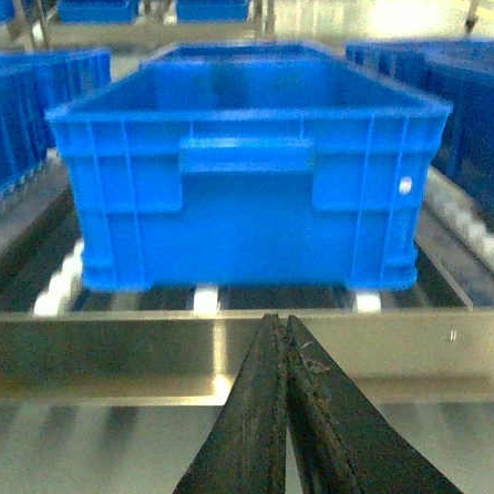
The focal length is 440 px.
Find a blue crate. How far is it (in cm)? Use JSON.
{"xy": [247, 172], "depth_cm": 33.5}
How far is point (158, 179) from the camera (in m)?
0.36
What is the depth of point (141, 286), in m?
0.41
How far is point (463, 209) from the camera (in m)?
0.59
